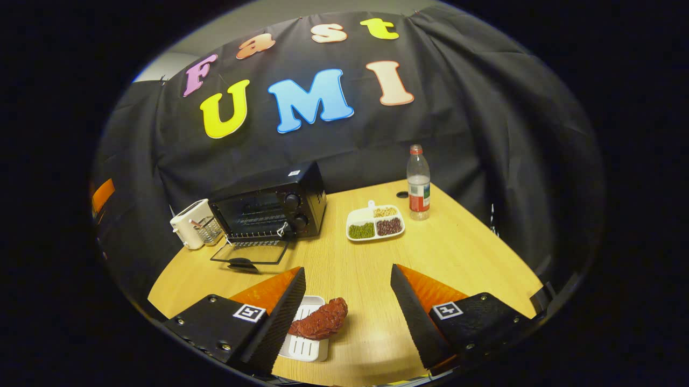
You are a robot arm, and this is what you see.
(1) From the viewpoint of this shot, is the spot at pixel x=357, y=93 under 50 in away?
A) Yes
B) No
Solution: A
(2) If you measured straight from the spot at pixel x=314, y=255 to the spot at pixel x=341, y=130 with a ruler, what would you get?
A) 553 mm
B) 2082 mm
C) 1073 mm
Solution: A
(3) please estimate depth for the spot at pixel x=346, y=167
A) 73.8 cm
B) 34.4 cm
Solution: A
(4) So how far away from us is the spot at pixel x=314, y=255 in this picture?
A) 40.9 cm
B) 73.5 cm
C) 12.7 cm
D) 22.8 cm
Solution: A
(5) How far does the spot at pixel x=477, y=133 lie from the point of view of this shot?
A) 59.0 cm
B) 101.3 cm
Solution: A
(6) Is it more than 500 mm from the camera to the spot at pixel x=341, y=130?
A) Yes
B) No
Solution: A
